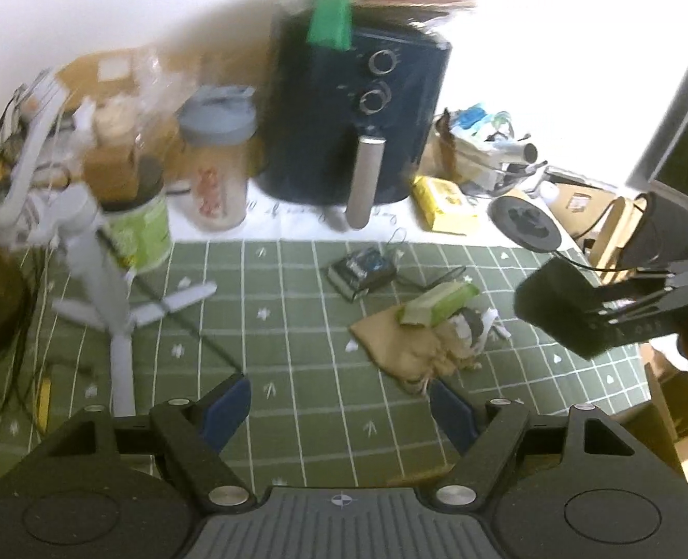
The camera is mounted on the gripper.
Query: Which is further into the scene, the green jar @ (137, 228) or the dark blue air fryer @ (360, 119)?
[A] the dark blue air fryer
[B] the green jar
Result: [A]
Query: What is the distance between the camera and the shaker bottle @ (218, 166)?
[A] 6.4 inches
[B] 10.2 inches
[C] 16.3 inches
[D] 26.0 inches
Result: [C]
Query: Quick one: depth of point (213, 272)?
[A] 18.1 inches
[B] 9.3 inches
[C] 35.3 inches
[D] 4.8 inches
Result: [A]
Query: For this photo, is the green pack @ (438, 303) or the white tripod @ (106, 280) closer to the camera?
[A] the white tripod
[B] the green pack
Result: [A]
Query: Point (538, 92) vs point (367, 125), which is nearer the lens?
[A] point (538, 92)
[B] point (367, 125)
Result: [B]
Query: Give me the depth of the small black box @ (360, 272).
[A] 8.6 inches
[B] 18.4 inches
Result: [B]
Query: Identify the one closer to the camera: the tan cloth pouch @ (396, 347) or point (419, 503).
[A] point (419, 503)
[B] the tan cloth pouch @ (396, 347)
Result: [A]
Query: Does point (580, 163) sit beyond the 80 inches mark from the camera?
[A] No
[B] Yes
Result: [A]
